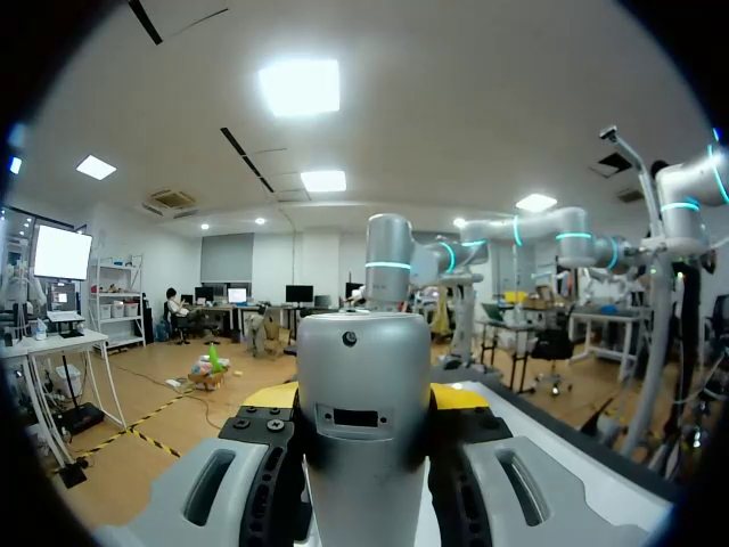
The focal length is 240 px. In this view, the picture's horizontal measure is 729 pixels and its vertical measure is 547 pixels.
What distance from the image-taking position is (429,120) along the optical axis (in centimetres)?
185.6

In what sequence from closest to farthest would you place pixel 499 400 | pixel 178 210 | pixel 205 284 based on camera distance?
pixel 499 400 < pixel 178 210 < pixel 205 284

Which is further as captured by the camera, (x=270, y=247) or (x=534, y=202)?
(x=270, y=247)

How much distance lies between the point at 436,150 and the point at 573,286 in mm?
4421

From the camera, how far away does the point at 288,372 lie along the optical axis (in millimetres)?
2868

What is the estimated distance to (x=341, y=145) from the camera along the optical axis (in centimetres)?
231.8

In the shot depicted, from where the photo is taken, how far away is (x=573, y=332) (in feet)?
8.029

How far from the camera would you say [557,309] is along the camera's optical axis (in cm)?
323.4

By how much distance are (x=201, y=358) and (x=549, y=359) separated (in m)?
3.706

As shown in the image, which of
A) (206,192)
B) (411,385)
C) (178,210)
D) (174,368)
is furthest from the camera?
(178,210)

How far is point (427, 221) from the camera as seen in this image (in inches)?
187.14

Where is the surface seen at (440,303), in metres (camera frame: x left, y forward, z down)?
(-1.373, 4.588, 0.428)

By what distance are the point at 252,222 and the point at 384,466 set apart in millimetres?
5129

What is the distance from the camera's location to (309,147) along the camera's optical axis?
230.6 centimetres

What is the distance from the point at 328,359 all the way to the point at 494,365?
333.8 cm

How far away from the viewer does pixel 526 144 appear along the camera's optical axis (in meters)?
1.940

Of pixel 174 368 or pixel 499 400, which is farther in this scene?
pixel 174 368

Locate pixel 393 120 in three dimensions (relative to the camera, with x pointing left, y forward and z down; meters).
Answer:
(-0.220, 1.896, -1.520)

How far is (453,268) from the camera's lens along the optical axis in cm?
77.8

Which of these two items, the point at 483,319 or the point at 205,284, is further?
the point at 205,284

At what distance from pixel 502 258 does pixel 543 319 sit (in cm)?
162.5

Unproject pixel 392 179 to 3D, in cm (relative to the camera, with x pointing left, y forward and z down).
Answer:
(-31.2, 316.7, -143.7)

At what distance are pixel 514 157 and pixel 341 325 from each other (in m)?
3.201
